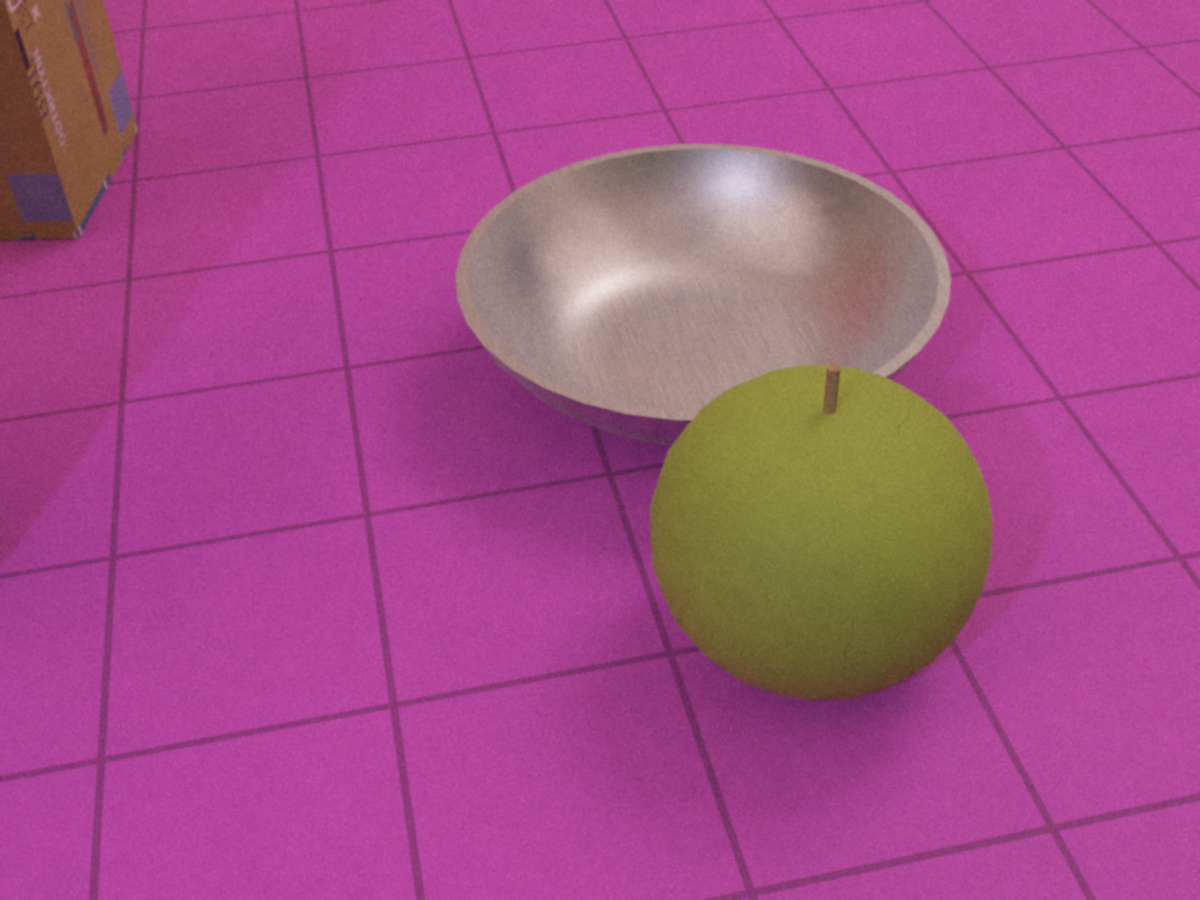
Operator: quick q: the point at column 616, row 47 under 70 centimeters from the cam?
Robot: yes
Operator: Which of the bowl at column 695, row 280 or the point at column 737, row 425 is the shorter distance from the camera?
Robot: the point at column 737, row 425
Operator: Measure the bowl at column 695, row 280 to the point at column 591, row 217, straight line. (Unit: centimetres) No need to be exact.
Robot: around 3 centimeters
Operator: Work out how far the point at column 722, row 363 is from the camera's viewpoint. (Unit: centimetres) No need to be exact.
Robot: around 38 centimeters
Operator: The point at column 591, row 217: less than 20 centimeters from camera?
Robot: no
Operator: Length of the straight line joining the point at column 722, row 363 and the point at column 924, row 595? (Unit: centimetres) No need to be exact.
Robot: around 13 centimeters
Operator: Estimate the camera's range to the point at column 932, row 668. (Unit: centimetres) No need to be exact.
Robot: around 30 centimeters
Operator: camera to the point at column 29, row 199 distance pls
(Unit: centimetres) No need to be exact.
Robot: around 43 centimeters
